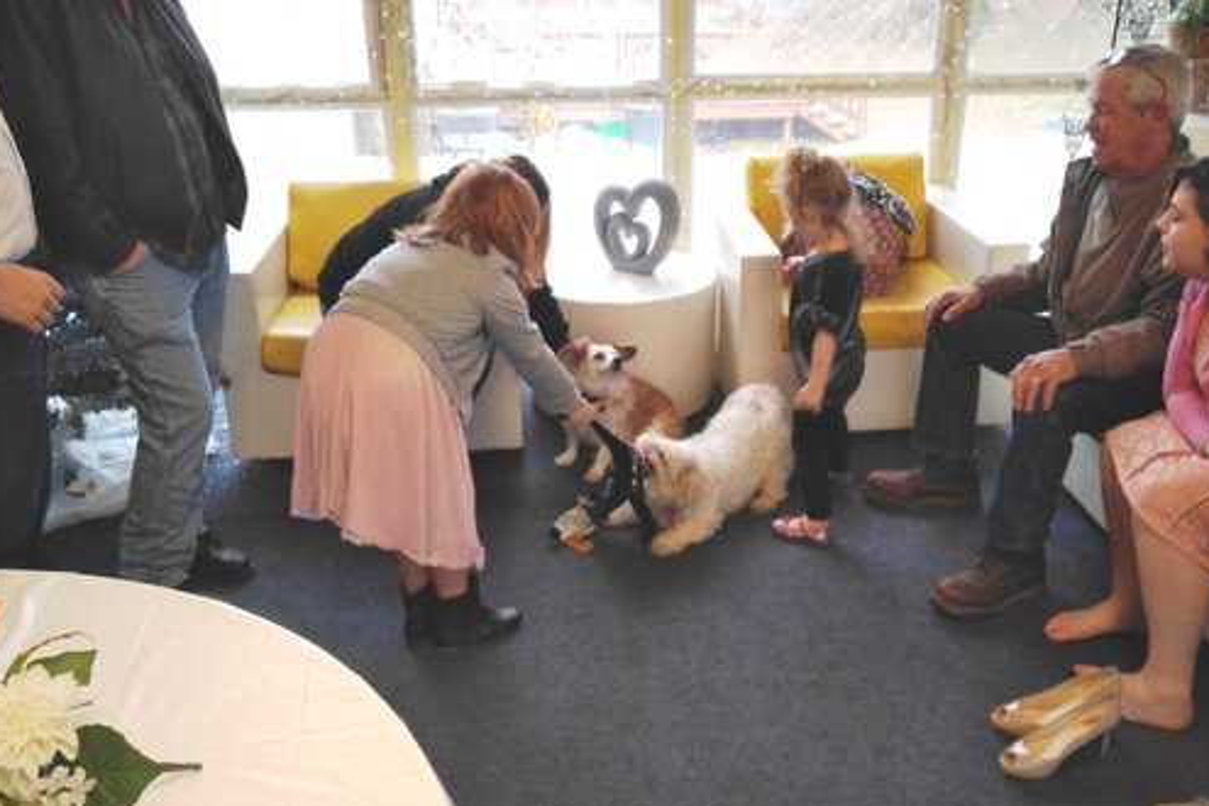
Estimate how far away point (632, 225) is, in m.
3.48
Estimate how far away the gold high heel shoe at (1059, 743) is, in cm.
206.8
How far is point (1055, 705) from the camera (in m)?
2.15
